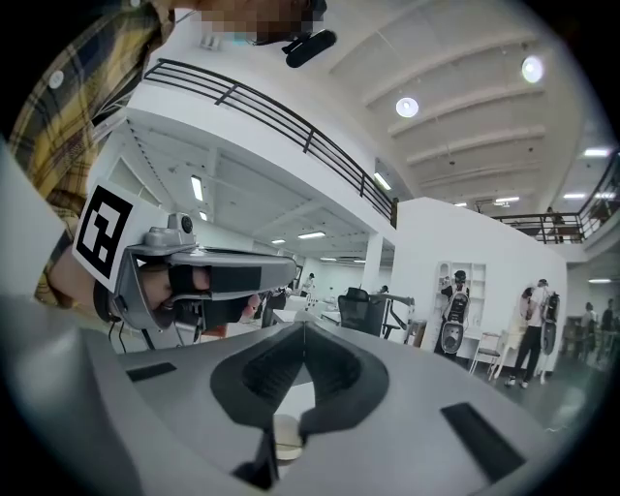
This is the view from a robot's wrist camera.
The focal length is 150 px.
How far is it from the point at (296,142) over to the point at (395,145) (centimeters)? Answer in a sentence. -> distance from the point at (296,142) to the point at (395,145) is roughly 415.6 cm
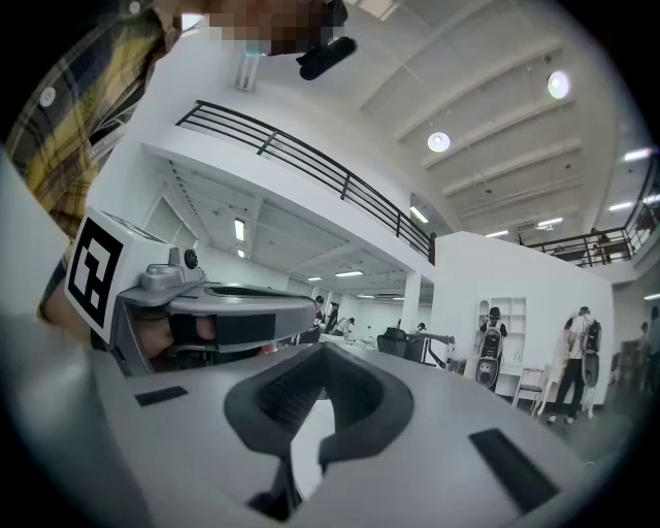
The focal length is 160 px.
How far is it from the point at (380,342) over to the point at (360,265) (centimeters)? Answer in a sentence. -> distance from the point at (380,342) to the point at (360,265) is roughly 253.9 cm
